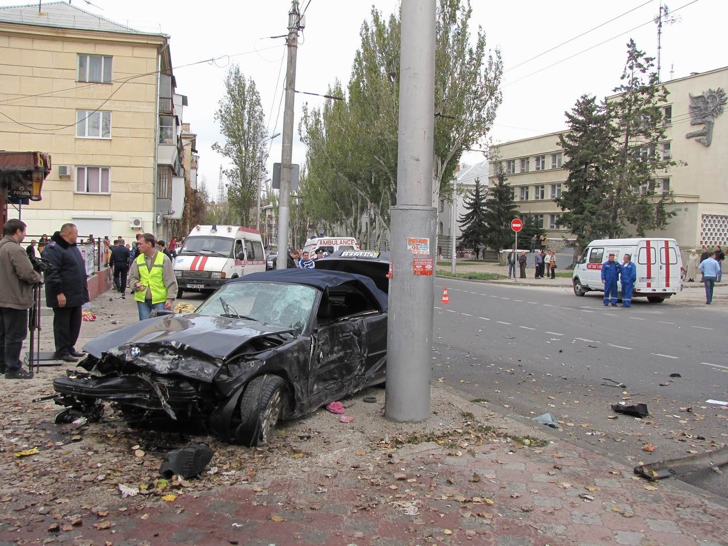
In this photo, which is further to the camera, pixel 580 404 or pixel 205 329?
pixel 580 404

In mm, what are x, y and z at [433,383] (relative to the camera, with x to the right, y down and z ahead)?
(930, 1481, 8008)

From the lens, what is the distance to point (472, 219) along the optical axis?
60.4 metres

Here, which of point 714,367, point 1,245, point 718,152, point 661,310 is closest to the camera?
point 1,245

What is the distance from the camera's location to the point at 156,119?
32.2 meters

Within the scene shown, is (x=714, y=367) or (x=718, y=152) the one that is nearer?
(x=714, y=367)

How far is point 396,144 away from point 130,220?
15505 mm

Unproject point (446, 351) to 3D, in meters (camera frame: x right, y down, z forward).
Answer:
(1.50, 1.44, 10.85)

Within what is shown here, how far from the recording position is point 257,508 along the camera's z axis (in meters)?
3.94

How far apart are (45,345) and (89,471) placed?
20.5ft

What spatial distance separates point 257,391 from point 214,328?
892 mm

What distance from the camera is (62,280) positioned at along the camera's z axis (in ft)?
25.1

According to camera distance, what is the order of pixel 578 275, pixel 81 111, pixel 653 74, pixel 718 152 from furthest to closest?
1. pixel 718 152
2. pixel 653 74
3. pixel 81 111
4. pixel 578 275

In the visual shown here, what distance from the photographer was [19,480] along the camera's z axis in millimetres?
4172

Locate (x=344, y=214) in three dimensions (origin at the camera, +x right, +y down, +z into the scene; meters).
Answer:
(-1.88, -5.65, 57.16)

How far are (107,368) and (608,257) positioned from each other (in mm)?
19854

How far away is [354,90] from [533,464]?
36.4 metres

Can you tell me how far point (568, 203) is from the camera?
47.0 m

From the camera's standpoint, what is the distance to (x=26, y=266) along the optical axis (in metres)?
6.84

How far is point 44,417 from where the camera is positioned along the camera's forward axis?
5.51 m

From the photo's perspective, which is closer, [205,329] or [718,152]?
[205,329]

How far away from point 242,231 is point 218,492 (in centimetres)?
1759

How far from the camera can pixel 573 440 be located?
568 centimetres
